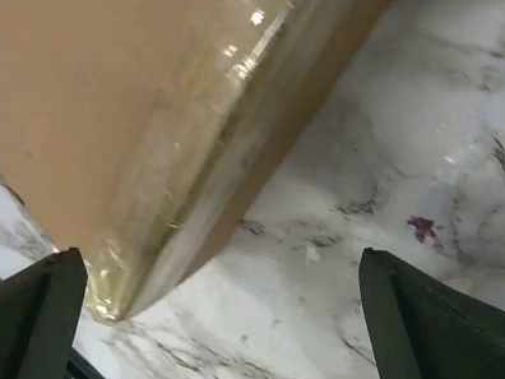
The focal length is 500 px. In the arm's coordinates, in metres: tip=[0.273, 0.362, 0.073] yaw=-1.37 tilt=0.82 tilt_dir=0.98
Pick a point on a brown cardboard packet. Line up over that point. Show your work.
Brown cardboard packet: at (40, 9)
Where the gripper would land: (312, 210)
Gap right in the image ≈ -0.057 m
Gap up in the image ≈ 0.074 m
Image right, in the arm's axes = (cos(yaw), sin(yaw)) = (cos(-1.37), sin(-1.37)) = (0.199, -0.980)
Image up, in the arm's axes = (-sin(yaw), cos(yaw)) = (0.980, 0.199)
Move = gap right * image right + gap up * image up = -0.057 * (0.199, -0.980) + 0.074 * (0.980, 0.199) = (0.061, 0.071) m
Goal = tip + move = (0.273, 0.362) + (0.061, 0.071) = (0.334, 0.433) m
Distance to move = sqrt(0.061^2 + 0.071^2) = 0.094 m
Lined up already (within 0.02 m)? 0.094 >= 0.02, so no
